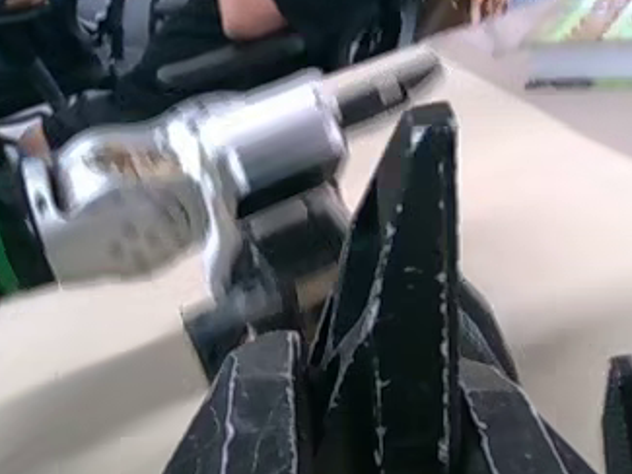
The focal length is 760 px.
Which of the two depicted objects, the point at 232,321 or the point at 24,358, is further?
the point at 24,358

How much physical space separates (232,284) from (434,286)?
21.0 centimetres

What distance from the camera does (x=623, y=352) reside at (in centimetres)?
32.0

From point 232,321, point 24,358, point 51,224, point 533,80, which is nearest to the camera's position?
point 232,321

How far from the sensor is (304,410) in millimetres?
73

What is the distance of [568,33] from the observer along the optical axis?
54.8cm

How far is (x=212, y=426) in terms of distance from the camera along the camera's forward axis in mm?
68

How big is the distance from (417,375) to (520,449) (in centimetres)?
1.1

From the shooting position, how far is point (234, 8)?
1.166 metres

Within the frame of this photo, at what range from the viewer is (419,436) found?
0.224ft

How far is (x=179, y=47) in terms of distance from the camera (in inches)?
47.99

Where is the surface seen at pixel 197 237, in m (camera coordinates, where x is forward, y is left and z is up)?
(0.347, 0.053, -0.001)

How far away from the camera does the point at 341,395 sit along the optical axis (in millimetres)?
72

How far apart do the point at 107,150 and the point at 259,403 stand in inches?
11.22

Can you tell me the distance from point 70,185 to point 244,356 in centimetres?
27.1

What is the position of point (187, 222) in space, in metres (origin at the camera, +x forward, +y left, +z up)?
(0.337, 0.056, 0.006)

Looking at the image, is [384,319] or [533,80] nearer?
[384,319]

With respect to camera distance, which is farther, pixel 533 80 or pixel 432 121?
pixel 533 80

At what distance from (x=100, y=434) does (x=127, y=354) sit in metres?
0.059

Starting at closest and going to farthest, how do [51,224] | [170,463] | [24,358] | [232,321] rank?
[170,463], [232,321], [51,224], [24,358]

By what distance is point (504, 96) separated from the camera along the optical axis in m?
0.571

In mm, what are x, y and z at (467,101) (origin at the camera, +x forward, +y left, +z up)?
(580, -114, 100)
